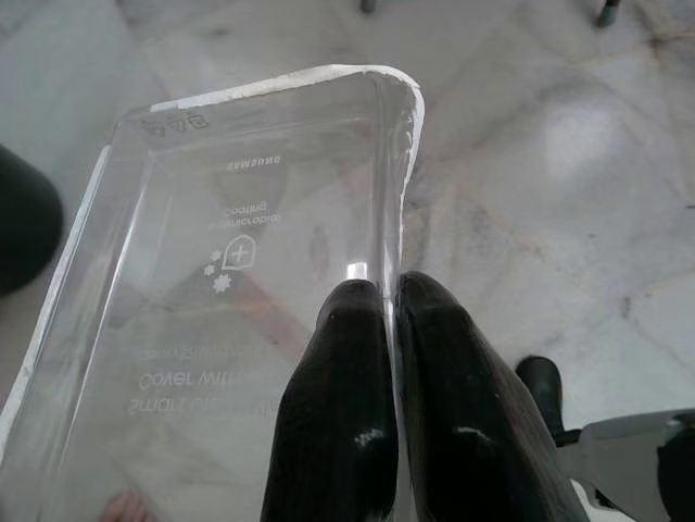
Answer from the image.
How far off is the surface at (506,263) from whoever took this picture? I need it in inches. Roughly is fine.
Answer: 26in
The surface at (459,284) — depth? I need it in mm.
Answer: 661mm
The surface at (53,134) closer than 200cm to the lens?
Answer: Yes
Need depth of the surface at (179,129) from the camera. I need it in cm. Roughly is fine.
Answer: 15cm
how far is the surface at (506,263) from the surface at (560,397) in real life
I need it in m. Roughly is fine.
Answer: 0.20m
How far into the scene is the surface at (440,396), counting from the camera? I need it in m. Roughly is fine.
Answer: 0.06m
